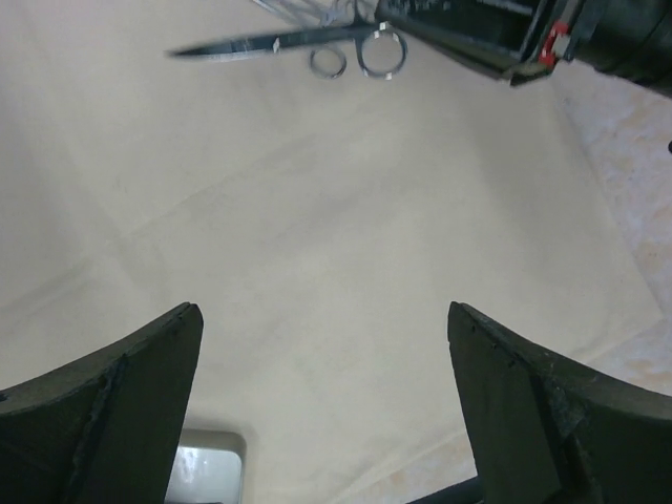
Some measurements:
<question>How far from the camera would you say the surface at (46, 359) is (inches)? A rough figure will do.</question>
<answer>About 15 inches.</answer>
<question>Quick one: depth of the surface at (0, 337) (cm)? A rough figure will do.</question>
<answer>37 centimeters, roughly.</answer>
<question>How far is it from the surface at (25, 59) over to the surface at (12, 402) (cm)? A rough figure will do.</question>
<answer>It's about 39 centimeters.</answer>
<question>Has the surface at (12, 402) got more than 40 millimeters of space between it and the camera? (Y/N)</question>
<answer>Y</answer>
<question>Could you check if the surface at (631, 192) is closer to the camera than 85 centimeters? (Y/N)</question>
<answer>Y</answer>
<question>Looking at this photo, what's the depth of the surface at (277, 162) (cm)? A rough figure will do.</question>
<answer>Its depth is about 39 centimeters.</answer>
